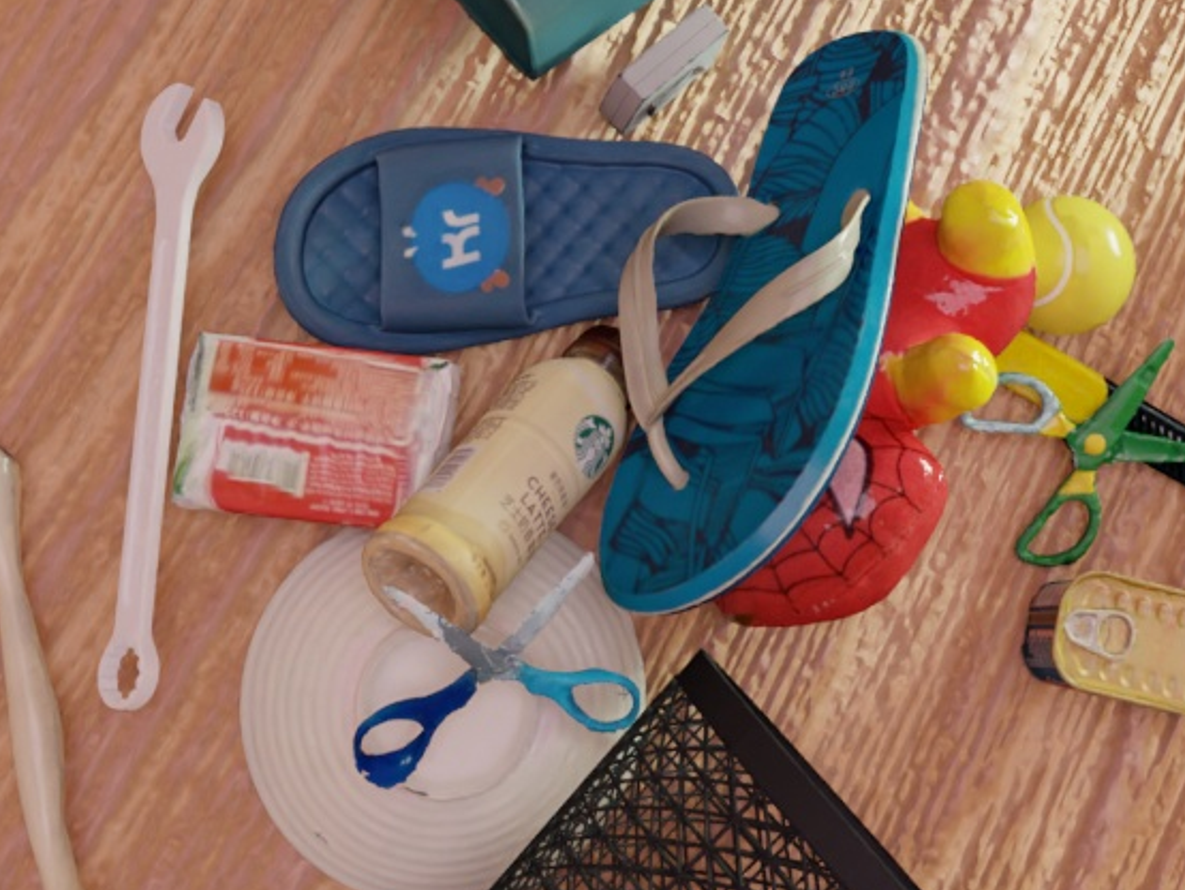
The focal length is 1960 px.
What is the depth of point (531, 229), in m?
0.85
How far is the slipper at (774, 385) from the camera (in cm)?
83.1
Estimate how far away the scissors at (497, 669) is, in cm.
77.8
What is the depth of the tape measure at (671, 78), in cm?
90.3
